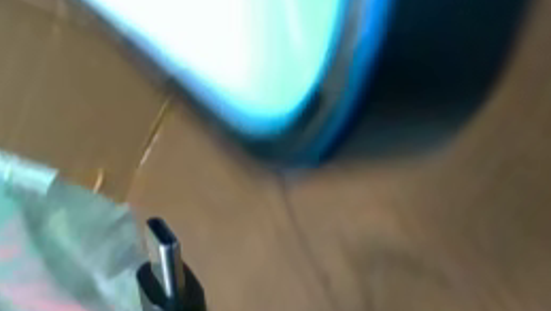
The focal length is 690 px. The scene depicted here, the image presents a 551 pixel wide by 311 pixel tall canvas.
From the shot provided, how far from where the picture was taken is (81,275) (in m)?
1.013

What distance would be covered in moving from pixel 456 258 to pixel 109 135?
62.4 centimetres

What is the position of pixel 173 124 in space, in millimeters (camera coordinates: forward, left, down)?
(925, 140, -41)

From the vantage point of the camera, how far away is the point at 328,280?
529 millimetres

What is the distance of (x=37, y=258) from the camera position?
981 millimetres

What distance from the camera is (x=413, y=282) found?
0.454m

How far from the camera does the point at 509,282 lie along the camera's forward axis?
0.394m

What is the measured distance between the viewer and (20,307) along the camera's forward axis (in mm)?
999

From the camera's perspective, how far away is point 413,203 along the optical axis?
480 millimetres

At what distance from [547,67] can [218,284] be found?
1.205 feet

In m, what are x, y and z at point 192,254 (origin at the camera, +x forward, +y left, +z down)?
(0.738, 0.091, 0.107)

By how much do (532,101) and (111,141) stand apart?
64.7 cm

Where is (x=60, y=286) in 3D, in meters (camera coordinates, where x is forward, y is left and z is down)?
(1.008, 0.328, 0.199)

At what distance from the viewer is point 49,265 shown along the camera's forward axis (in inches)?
39.05

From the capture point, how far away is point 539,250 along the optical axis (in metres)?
0.387

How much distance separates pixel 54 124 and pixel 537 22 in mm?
655

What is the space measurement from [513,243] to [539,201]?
0.027 meters
